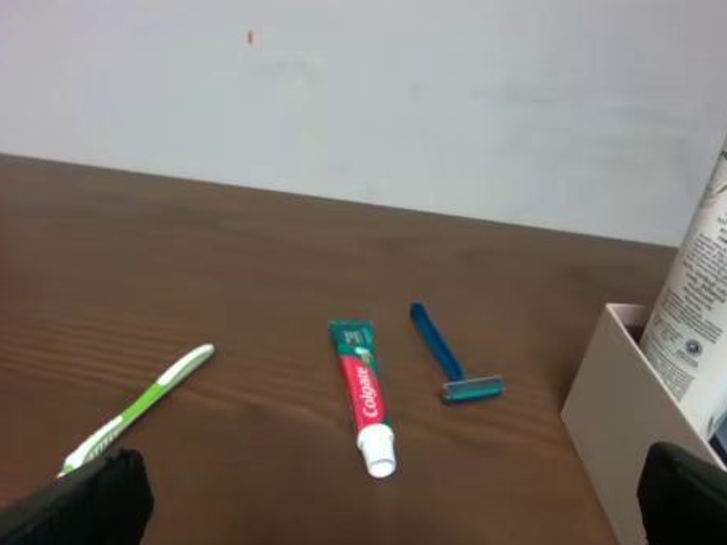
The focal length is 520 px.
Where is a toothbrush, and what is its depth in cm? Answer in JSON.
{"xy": [192, 360], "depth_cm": 34.9}
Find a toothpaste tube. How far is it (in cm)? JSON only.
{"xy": [349, 330], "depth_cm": 39.3}
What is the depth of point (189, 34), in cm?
54.1
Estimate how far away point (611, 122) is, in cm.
54.4
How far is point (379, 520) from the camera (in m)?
0.273
